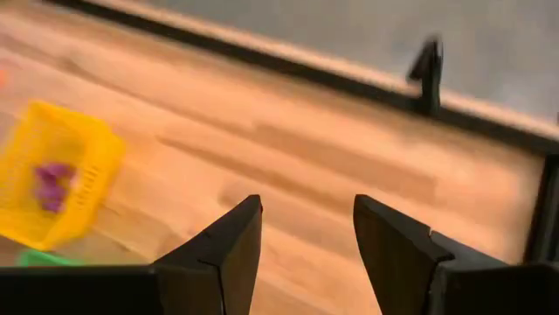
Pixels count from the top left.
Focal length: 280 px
- Quick one, camera's view: which side of the black frame rail located at column 424, row 105 is farther from the gripper, left or right?
= right
- Nudging the green basket located at column 33, row 258 so it sits further from the image's vertical centre line means moving it which way, left or right?
= left
- Using clock directions with 12 straight ahead, is the black frame rail located at column 424, row 105 nearer 9 o'clock or 3 o'clock for someone in front of the camera facing it?
= 9 o'clock
